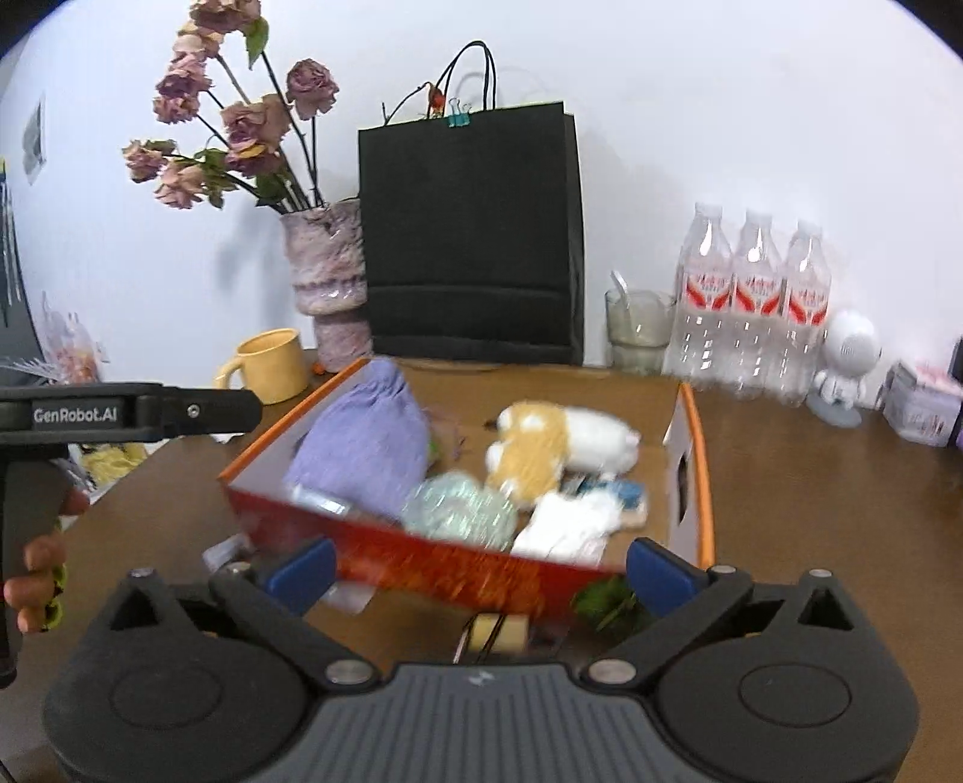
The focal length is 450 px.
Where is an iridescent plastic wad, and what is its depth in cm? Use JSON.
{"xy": [458, 506], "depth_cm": 27.7}
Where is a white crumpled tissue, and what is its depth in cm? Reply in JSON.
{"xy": [572, 518], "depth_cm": 27.9}
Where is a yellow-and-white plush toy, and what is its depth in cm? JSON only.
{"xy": [560, 440], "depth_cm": 35.1}
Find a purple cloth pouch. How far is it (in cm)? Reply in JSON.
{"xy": [362, 446], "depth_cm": 32.0}
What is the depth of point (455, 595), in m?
0.264
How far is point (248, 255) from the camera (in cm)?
71.3
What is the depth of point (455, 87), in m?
0.449
